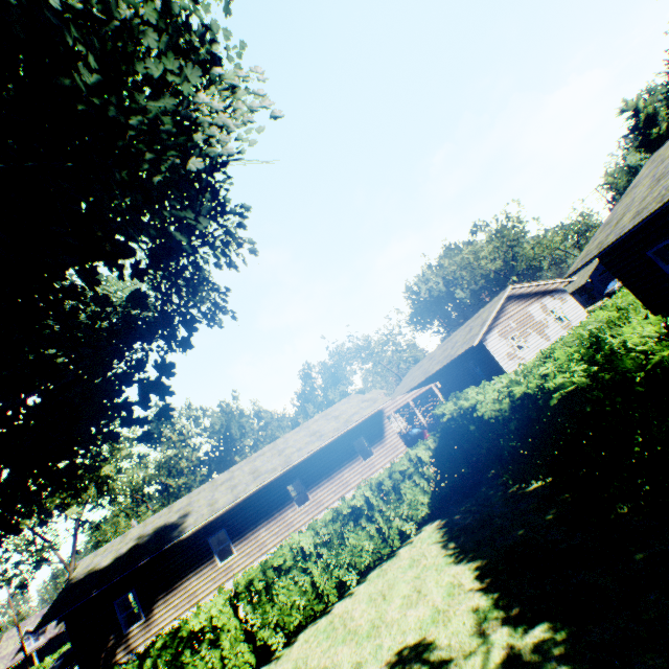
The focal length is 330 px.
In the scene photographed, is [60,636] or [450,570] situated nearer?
[450,570]

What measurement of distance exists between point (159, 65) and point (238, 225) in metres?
3.98

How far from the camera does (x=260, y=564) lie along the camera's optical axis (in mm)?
10359

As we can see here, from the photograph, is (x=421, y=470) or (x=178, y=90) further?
(x=421, y=470)

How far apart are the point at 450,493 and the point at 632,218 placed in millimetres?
10967

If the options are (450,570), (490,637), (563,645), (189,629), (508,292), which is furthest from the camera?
(508,292)

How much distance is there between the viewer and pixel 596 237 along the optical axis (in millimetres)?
14016

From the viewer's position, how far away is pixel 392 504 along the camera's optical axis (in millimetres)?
11773

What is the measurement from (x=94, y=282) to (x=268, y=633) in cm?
1171

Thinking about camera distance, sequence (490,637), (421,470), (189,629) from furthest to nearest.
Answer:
(421,470) → (189,629) → (490,637)

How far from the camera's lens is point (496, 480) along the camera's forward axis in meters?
11.6

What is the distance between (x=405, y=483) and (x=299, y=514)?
35.9 feet

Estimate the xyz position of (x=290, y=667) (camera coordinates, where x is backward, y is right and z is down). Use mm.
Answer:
(-8586, -1140, 8546)

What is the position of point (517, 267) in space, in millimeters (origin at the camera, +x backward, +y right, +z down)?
(-69250, 37979, -13958)

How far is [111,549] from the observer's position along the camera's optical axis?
2073 centimetres

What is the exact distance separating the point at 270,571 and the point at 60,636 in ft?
221

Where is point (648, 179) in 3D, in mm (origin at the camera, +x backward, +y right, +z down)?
(-12445, 11687, -5775)

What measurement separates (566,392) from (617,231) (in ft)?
29.9

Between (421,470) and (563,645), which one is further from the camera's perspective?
(421,470)

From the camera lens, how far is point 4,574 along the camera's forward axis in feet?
85.4

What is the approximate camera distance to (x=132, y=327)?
1124cm

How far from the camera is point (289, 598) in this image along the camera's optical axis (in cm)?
1004

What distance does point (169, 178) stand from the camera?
263 inches
